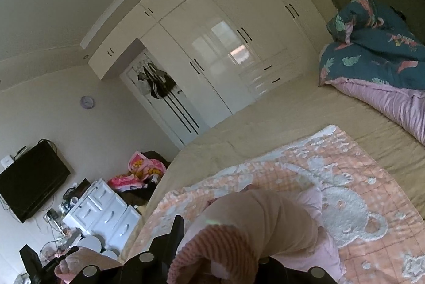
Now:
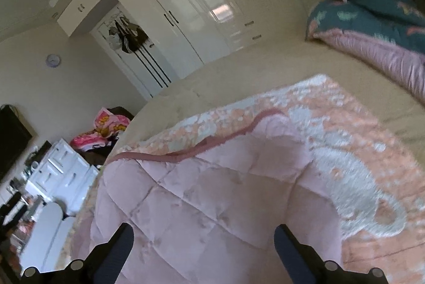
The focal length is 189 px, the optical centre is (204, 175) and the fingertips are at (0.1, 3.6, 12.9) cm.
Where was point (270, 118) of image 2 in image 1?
[294, 167]
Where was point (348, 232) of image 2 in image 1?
[347, 240]
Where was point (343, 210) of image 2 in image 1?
[344, 227]
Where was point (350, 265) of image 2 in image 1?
[350, 260]
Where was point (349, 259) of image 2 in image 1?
[348, 257]
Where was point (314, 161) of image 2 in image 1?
[326, 197]
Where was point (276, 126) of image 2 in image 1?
[299, 173]
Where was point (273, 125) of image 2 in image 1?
[297, 172]
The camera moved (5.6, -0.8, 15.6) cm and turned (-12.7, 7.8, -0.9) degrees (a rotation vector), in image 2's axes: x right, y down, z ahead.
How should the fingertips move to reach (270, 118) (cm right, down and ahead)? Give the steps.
Match in image 1: (294, 167)
Lens distortion: too large to triangulate
Estimated depth ≈ 26.2 cm
Right of the camera ≈ 10.0 cm
Down from the camera ≈ -8.6 cm
Offset = (right, down, depth) - fingertips = (10.0, -8.6, 26.2) - (0.1, 3.6, 12.9) = (9.9, -12.2, 13.3) cm
Would the fingertips close on that exact spot? no
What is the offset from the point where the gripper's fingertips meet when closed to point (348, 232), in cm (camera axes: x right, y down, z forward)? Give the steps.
Match in image 1: (347, 240)
Lens distortion: too large to triangulate
Estimated depth ≈ 19.0 cm
Right of the camera ≈ 19.4 cm
Down from the camera ≈ 7.6 cm
Offset = (right, down, depth) - fingertips = (19.4, 7.6, 19.0) - (0.1, 3.6, 12.9) = (19.3, 4.0, 6.1) cm
Would the fingertips close on that exact spot? no
